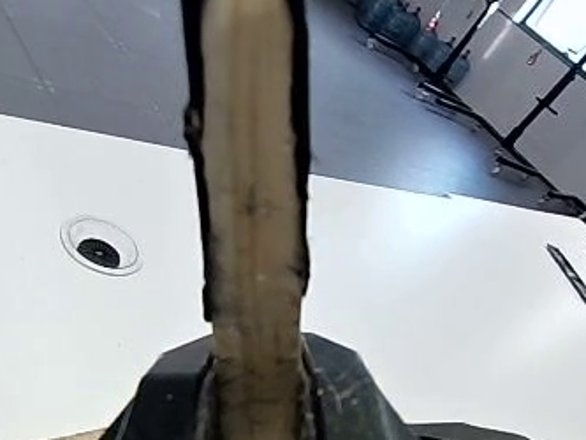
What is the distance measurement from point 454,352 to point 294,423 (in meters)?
0.509

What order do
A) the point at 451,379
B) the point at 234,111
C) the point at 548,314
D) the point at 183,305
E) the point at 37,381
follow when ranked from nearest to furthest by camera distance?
the point at 234,111 → the point at 37,381 → the point at 183,305 → the point at 451,379 → the point at 548,314

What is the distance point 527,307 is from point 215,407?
77.3cm

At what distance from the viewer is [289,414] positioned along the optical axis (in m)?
0.075

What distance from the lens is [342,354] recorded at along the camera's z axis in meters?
0.081

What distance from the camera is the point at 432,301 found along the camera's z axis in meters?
0.603

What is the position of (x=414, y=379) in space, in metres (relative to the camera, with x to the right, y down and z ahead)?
(0.110, 0.143, 0.467)

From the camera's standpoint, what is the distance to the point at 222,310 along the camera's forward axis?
0.068 metres

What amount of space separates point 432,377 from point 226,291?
46.1 centimetres

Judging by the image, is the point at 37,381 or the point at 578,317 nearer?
the point at 37,381

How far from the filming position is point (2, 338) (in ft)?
0.906

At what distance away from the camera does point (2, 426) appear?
9.40 inches

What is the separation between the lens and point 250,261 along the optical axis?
6.6 centimetres

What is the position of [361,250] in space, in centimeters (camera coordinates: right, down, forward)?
(7.6, 3.5, 60.0)

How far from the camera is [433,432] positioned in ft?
0.461

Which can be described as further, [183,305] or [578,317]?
[578,317]

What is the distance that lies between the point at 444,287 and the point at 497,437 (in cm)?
52.1

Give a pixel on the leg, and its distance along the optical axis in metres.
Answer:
(254, 192), 0.064 metres
